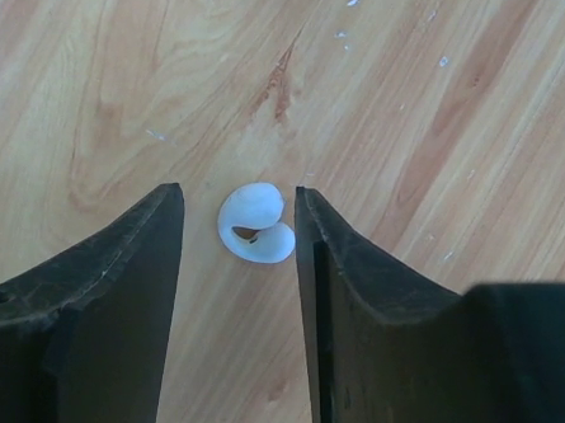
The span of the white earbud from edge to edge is two centimetres.
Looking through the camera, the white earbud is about eighteen centimetres away.
